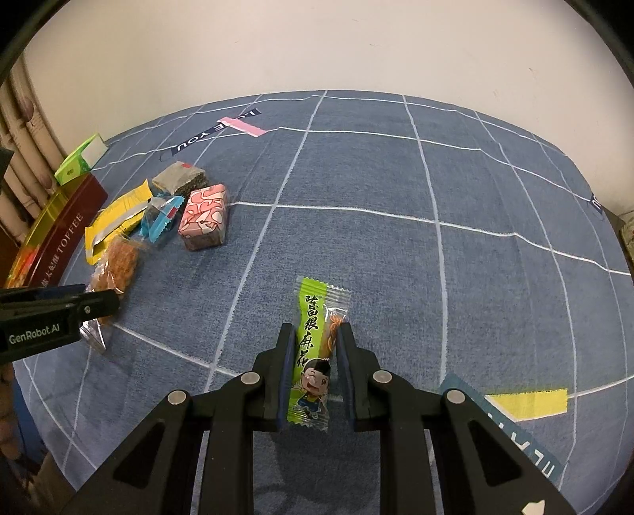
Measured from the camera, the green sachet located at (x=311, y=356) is 4.2 in away.
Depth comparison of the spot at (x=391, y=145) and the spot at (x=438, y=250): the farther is the spot at (x=391, y=145).
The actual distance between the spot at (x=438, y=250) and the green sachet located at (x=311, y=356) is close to 4.3 in.
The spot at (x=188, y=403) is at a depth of 2.5 in.
